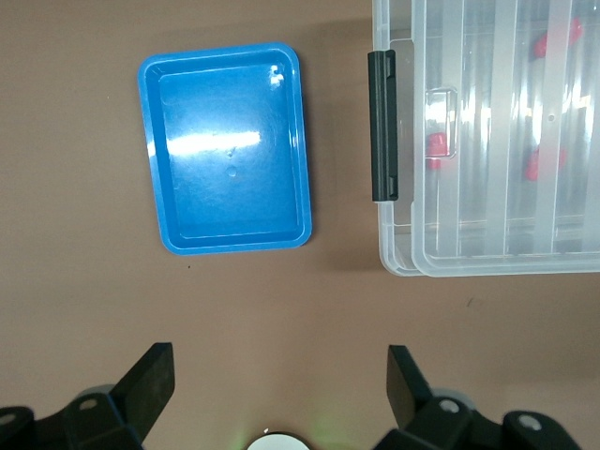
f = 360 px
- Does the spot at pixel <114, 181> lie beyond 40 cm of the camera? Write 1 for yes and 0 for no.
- 1
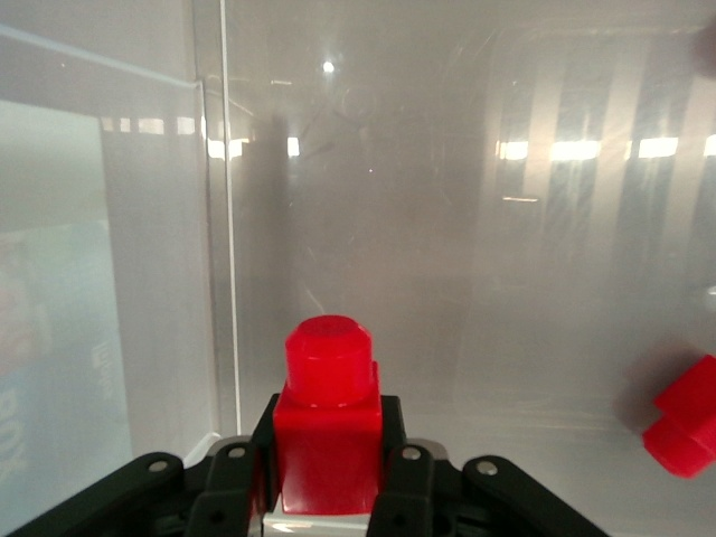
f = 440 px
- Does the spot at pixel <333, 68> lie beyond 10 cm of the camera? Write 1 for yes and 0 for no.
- 1
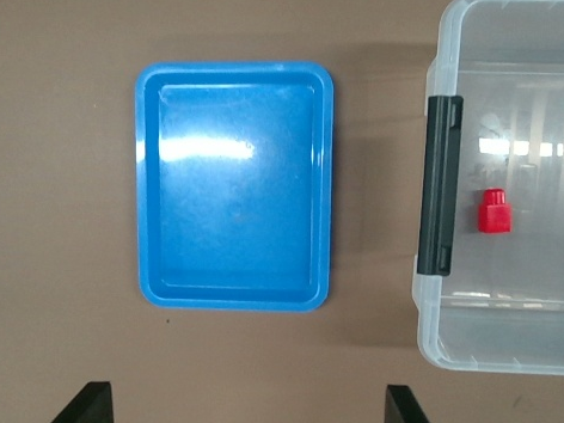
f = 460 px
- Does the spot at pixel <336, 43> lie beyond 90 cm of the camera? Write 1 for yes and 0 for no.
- 0
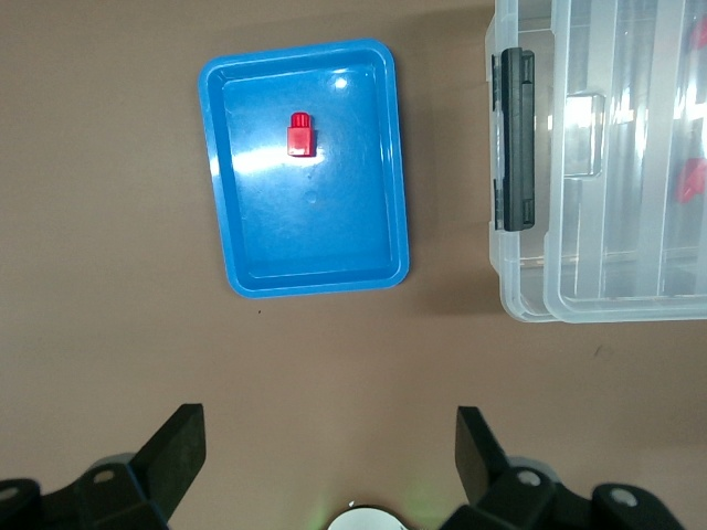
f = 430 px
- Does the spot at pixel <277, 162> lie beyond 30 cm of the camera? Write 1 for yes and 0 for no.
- 1
